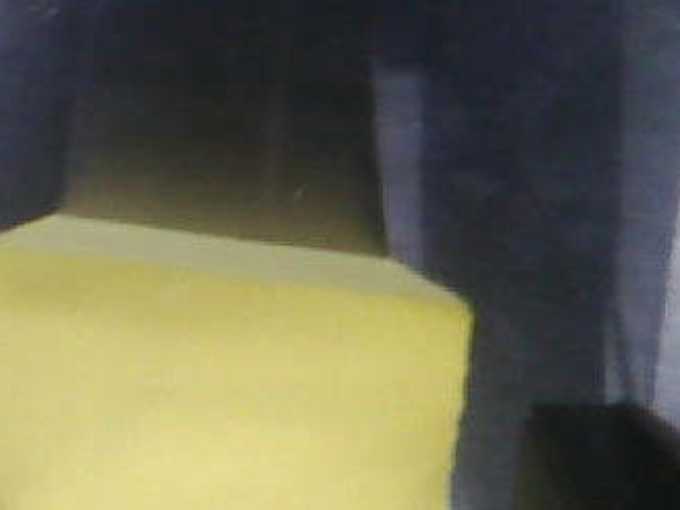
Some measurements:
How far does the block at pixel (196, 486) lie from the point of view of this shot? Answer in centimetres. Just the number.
10.8

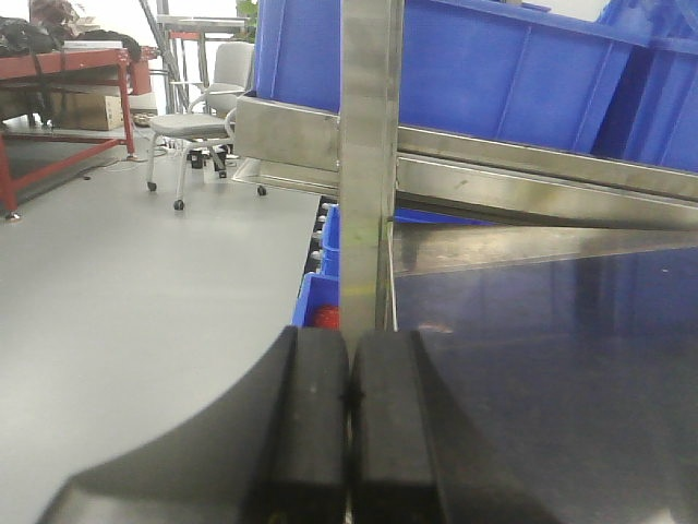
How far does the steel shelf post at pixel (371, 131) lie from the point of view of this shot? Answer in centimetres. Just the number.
58.5

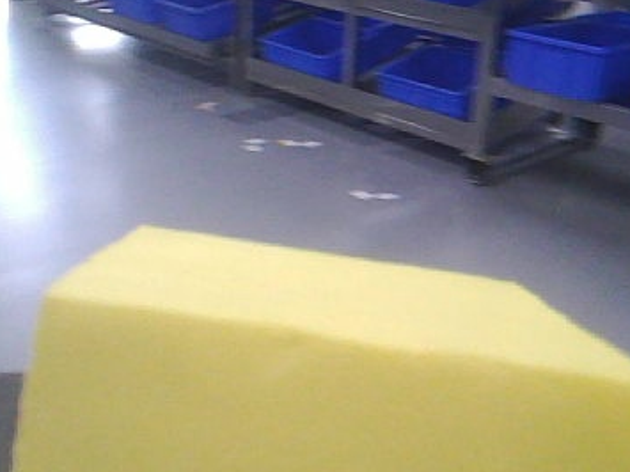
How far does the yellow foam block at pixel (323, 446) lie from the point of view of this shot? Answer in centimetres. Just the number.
7.9

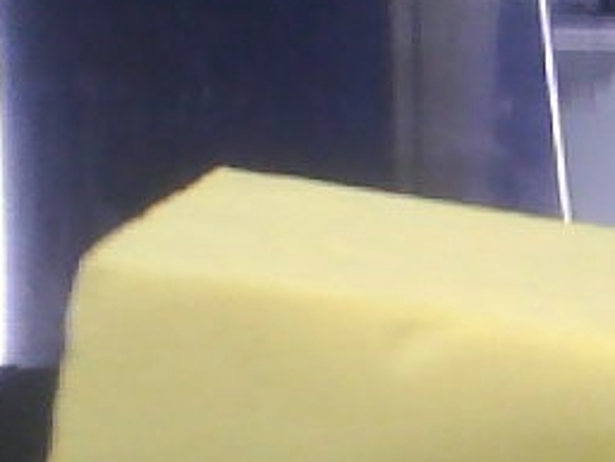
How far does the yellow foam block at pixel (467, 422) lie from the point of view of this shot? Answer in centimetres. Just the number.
7.8

